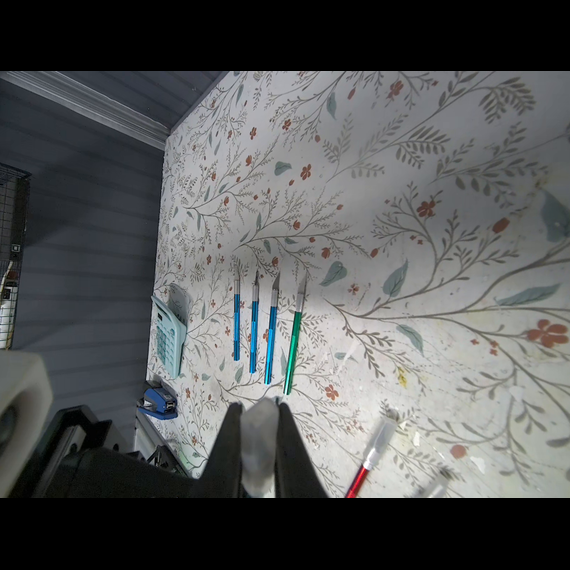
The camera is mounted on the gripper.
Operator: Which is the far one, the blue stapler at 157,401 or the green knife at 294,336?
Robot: The blue stapler.
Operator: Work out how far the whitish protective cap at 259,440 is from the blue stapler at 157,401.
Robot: 52cm.
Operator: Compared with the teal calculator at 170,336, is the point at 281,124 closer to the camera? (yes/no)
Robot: Yes.
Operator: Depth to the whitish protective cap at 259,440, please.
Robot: 8cm.
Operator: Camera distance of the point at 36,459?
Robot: 10cm.
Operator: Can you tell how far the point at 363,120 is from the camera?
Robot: 25cm.
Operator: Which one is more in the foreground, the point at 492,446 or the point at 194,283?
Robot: The point at 492,446.
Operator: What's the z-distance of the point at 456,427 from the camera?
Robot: 19cm.
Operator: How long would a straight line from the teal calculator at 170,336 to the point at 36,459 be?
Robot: 40cm.
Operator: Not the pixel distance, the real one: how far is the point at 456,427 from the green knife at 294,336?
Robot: 15cm.
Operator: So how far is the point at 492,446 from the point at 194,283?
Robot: 44cm.
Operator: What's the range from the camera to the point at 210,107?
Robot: 47cm.
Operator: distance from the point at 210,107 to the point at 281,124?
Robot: 24cm.
